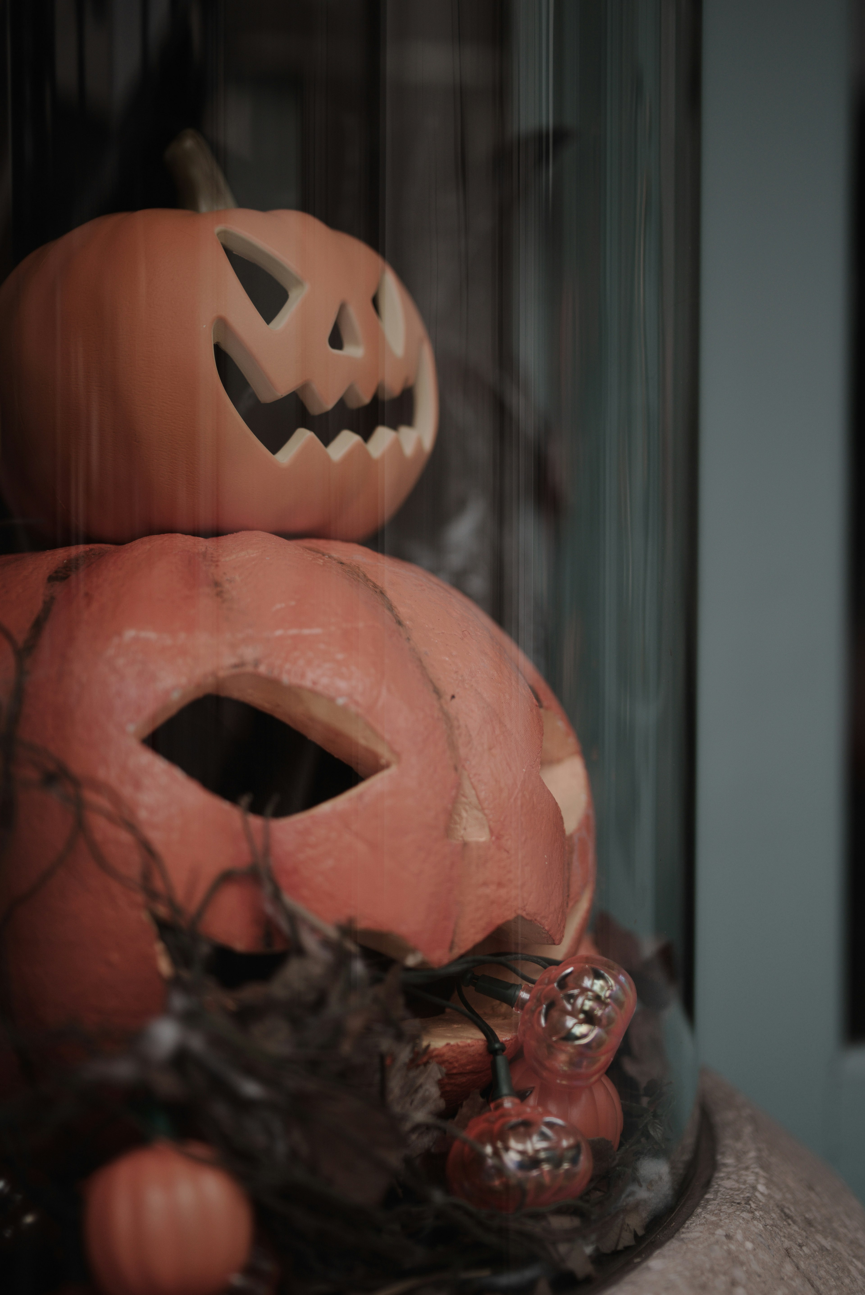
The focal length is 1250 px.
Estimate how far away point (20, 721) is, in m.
0.299
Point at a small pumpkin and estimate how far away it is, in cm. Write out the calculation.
Position in the image: (519, 1159)
Opposite edges: (446, 1163), (590, 1154)
Span in pixels = √((590 − 446)² + (1163 − 1154)²) = 144 px
Actual span ≈ 3.5 cm
Distance from the camera = focal length × actual span / span in pixels = 1250 × 3.5 / 144 = 30.4 cm
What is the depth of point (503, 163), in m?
0.394
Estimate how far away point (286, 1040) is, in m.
0.276
